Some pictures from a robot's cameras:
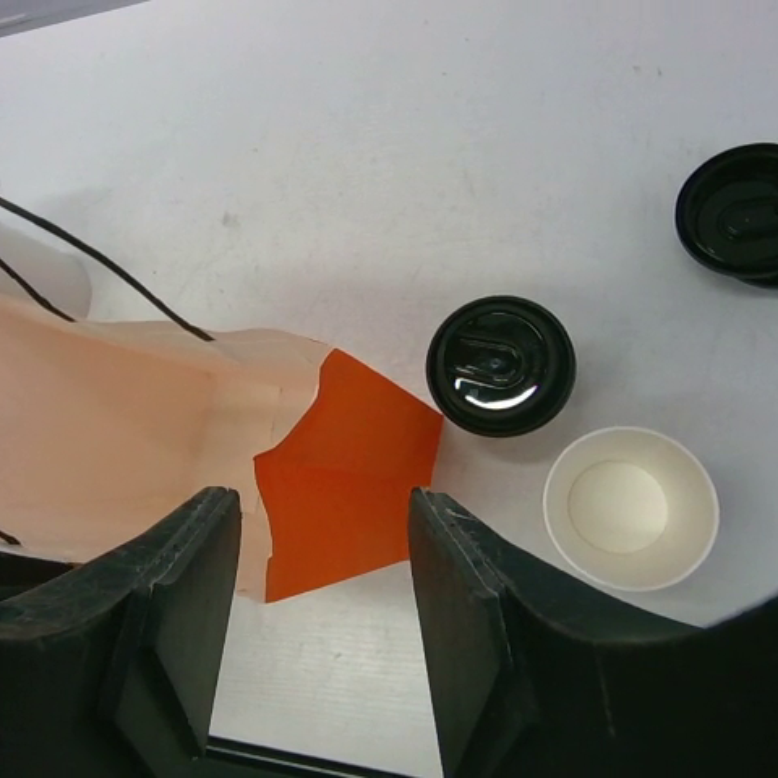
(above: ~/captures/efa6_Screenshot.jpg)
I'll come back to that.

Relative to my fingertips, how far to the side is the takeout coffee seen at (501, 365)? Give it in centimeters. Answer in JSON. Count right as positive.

{"right_cm": 10.8}

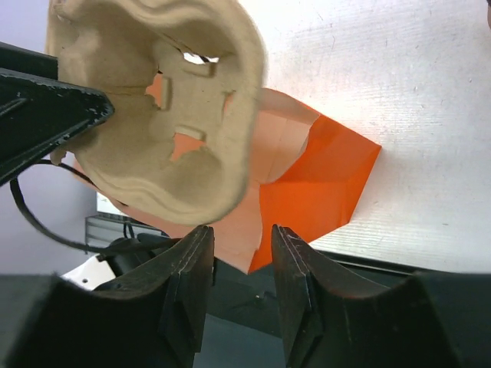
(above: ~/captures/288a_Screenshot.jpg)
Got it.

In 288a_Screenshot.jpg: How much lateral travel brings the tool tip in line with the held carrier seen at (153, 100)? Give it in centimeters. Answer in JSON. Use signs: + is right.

{"right_cm": -4.9}

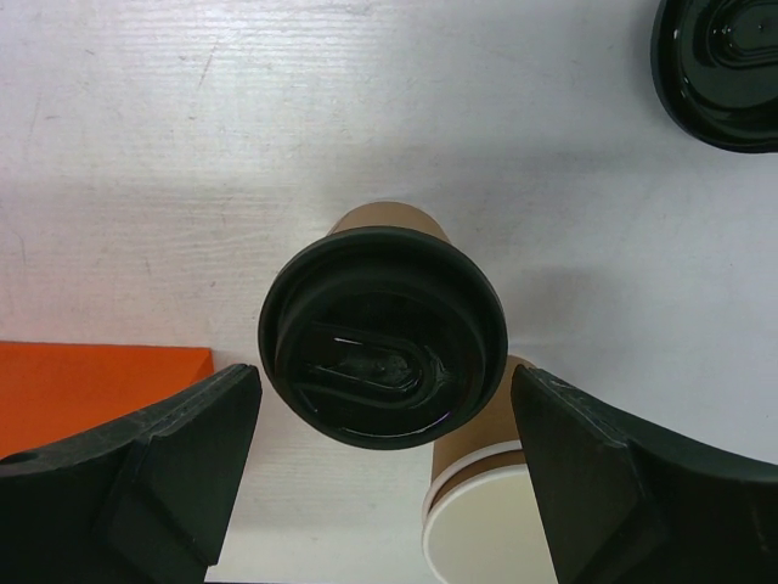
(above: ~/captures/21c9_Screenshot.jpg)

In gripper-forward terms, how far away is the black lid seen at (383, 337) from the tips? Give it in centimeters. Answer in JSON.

{"estimate_cm": 0.7}

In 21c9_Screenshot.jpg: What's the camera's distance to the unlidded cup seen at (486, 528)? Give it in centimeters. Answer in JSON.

{"estimate_cm": 19.6}

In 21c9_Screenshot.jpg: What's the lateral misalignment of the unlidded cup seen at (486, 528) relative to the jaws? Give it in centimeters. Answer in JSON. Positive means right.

{"right_cm": 4.4}

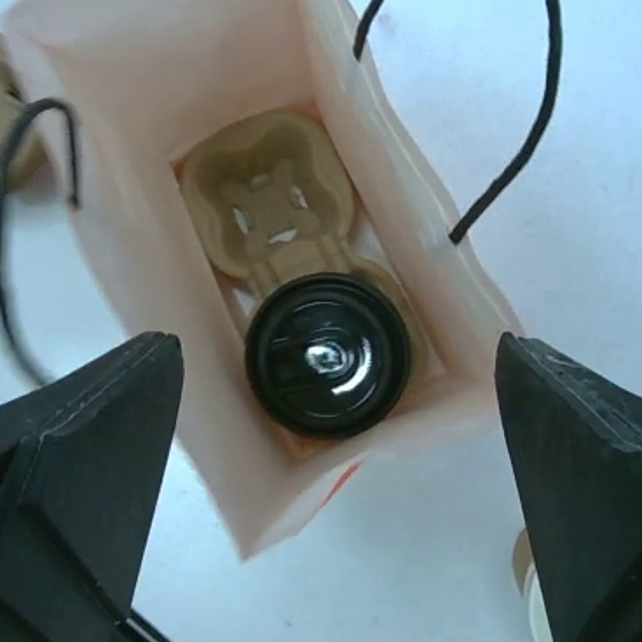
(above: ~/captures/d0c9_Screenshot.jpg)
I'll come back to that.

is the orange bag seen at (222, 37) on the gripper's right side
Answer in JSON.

{"estimate": false}

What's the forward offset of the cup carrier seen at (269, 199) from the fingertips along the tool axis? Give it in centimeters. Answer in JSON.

{"estimate_cm": 25.4}

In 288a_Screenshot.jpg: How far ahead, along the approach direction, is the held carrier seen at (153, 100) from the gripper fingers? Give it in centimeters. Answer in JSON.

{"estimate_cm": 6.5}

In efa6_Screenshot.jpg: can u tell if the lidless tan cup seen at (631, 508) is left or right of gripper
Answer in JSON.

{"estimate": "right"}

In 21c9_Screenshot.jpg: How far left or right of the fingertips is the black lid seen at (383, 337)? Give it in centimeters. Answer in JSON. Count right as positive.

{"right_cm": 0.2}

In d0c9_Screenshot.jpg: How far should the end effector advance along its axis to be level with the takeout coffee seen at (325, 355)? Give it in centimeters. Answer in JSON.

{"estimate_cm": 9.7}

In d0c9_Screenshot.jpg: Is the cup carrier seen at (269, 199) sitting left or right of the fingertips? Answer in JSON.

{"estimate": "left"}

